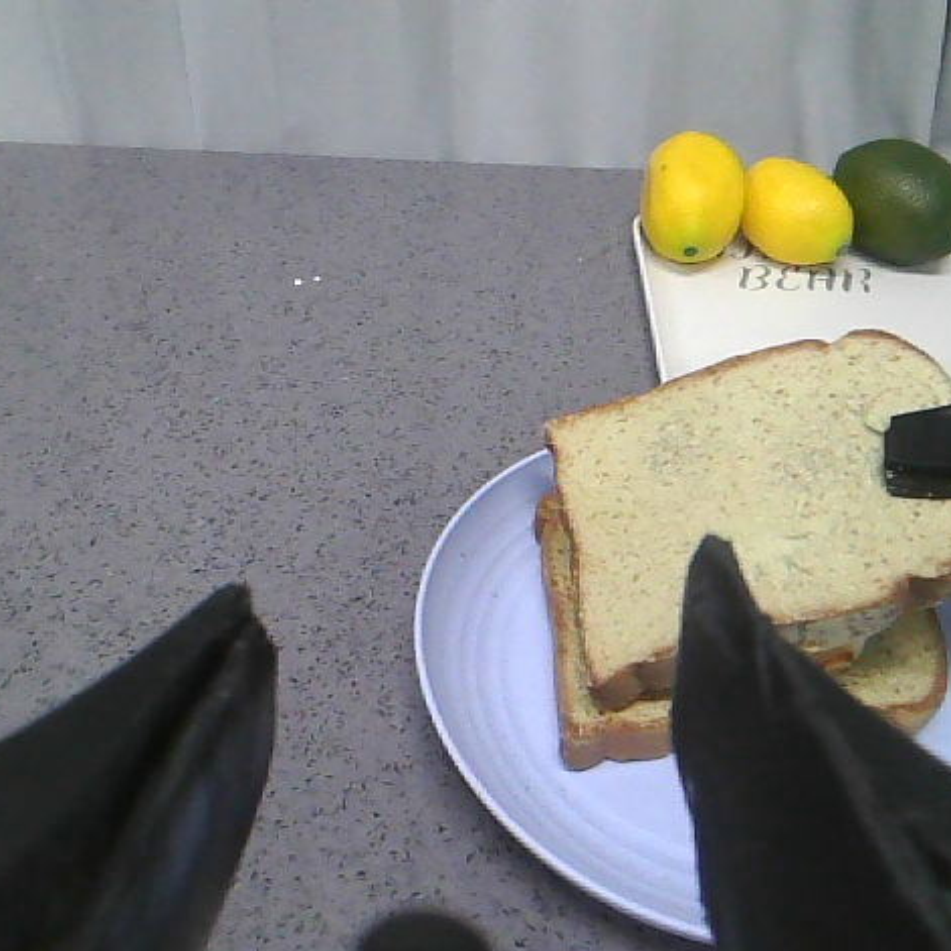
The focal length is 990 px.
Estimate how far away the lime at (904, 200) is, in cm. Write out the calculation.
Physical size ≈ 7.6 cm
Edges: (888, 141), (922, 263)
Size in pixels = sqrt((922 - 888)^2 + (263 - 141)^2) = 127 px
Distance = focal length * physical size / size in pixels = 990 * 7.6 / 127 = 59.2 cm
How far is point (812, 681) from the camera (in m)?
0.09
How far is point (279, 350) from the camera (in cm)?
52.8
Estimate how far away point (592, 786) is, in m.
0.33
